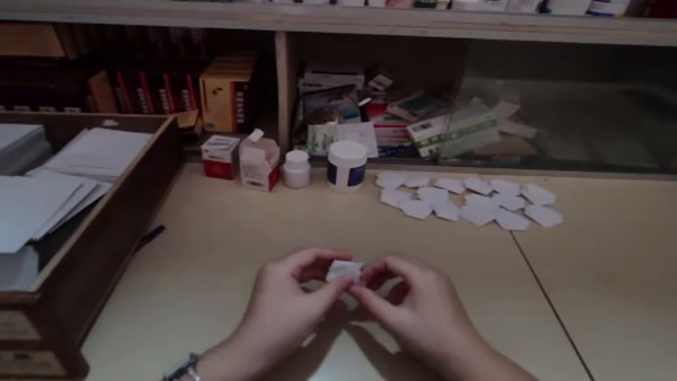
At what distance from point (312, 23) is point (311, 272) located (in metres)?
0.35

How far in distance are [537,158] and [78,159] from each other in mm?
665

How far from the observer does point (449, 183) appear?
0.63 m

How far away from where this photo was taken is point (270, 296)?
382mm

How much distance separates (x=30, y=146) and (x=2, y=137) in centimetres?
3.6

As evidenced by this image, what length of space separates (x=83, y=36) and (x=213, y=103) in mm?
259

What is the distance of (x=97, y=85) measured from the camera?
1.986 feet

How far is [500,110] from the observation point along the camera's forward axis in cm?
69.8

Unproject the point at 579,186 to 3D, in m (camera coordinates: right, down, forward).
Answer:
(0.355, -0.011, 0.644)

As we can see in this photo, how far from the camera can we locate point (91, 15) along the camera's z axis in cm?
42.8

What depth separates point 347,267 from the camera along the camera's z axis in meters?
0.42

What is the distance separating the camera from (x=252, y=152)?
1.798ft

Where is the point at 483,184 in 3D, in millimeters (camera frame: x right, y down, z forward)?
(213, -13, 638)

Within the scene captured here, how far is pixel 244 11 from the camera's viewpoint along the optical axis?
1.412ft

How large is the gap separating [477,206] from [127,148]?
19.34 inches

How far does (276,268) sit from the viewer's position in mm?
395

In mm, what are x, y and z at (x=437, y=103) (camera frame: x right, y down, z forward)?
(174, -196, 707)

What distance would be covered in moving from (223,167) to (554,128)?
588mm
